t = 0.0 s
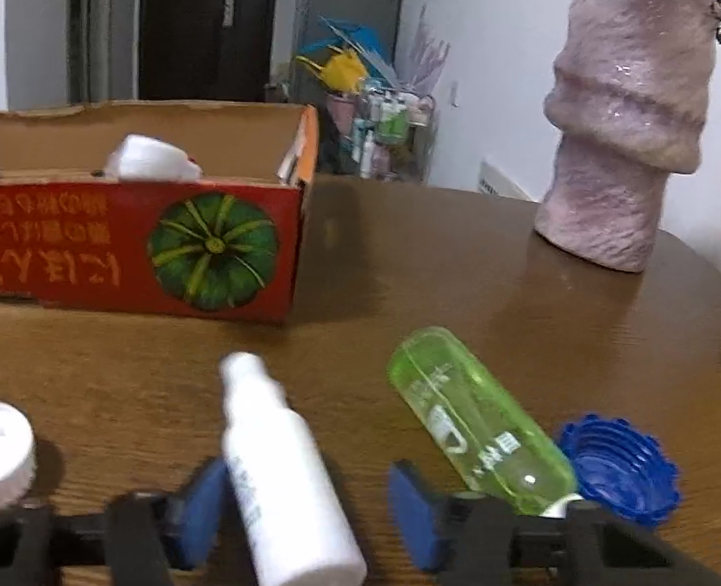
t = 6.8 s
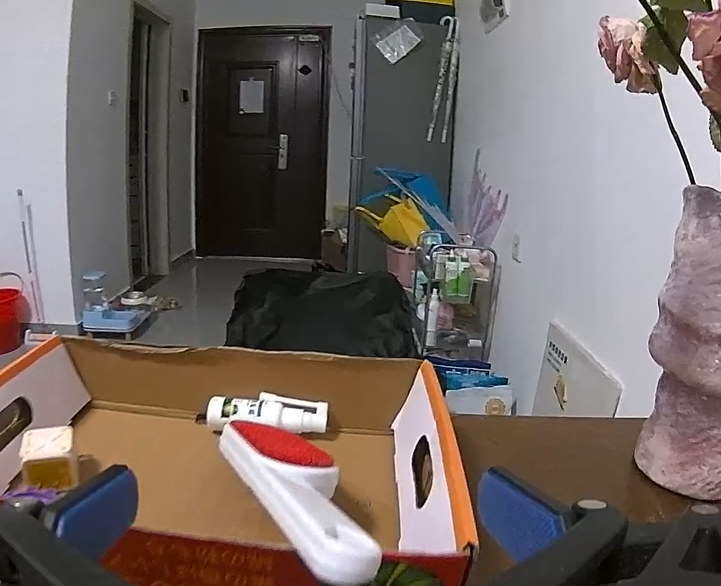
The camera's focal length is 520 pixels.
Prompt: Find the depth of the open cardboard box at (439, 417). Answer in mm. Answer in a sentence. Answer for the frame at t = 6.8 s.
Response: The depth of the open cardboard box at (439, 417) is 328 millimeters.

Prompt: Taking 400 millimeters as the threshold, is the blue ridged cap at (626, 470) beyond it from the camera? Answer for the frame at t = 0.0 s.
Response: no

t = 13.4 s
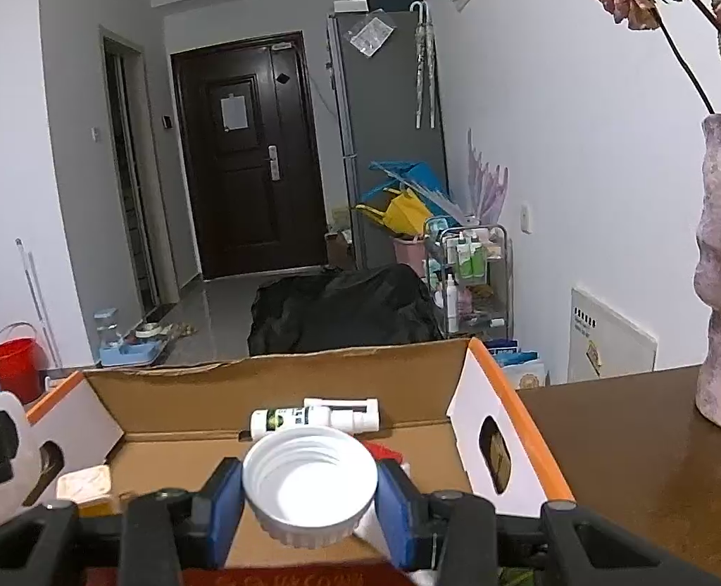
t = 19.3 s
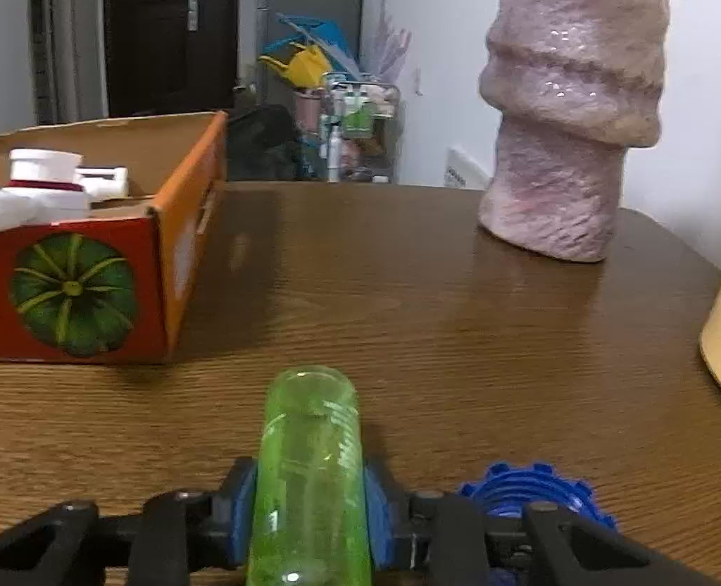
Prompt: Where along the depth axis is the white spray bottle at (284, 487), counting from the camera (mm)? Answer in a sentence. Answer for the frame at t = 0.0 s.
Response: The white spray bottle at (284, 487) appears at a camera distance of 120 millimeters.

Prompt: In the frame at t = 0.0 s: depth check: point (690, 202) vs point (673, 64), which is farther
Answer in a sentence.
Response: Between point (690, 202) and point (673, 64), the object deeper in the scene is point (690, 202).

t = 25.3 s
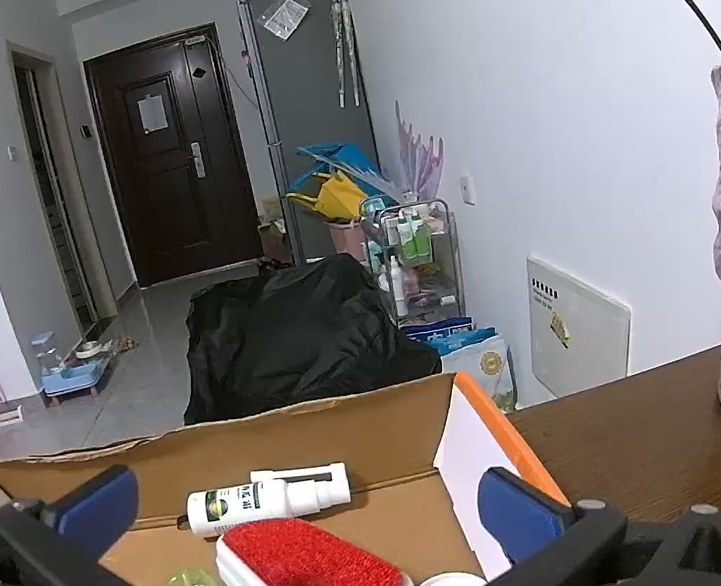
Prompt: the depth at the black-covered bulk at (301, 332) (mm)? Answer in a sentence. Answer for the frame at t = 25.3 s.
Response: Looking through the camera, the black-covered bulk at (301, 332) is about 1313 millimeters away.

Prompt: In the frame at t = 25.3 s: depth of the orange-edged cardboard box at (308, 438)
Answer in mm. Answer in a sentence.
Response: Measured from the camera, the orange-edged cardboard box at (308, 438) is 300 millimeters away.

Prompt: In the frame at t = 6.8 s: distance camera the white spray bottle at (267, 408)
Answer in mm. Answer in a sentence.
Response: Measured from the camera, the white spray bottle at (267, 408) is 412 millimeters away.

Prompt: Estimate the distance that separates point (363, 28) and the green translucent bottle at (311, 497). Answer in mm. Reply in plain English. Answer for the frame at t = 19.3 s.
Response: Straight-line distance, point (363, 28) to the green translucent bottle at (311, 497): 2769 millimeters.

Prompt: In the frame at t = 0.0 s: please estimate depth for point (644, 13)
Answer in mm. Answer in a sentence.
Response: Point (644, 13) is at a depth of 294 millimeters.

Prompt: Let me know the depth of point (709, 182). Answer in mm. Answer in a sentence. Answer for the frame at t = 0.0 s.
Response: The camera sees point (709, 182) at a depth of 577 millimeters.

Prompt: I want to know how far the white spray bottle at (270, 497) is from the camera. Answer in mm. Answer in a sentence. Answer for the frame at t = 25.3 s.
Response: The estimated depth of the white spray bottle at (270, 497) from the camera is 283 millimeters.

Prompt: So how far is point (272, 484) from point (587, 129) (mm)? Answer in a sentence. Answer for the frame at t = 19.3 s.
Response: The segment joining point (272, 484) and point (587, 129) has a length of 292 millimeters.

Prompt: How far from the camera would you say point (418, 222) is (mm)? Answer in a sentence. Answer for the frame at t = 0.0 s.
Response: Point (418, 222) appears at a camera distance of 409 millimeters.

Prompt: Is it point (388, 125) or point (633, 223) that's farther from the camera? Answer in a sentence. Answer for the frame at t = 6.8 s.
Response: In terms of distance to the camera, between point (388, 125) and point (633, 223) the larger belongs to point (388, 125).

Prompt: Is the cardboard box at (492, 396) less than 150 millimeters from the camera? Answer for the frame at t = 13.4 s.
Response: no

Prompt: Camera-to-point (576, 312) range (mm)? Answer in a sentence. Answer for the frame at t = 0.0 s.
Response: Point (576, 312) has a depth from the camera of 318 millimeters.

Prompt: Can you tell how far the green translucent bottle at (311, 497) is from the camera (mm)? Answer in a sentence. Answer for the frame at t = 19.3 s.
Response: The green translucent bottle at (311, 497) sits 111 millimeters from the camera.

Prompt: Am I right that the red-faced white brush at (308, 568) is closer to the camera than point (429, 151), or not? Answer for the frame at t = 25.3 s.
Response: yes

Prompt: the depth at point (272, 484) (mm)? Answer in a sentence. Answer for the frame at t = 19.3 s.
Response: Seen from the camera, point (272, 484) lies at a depth of 115 millimeters.

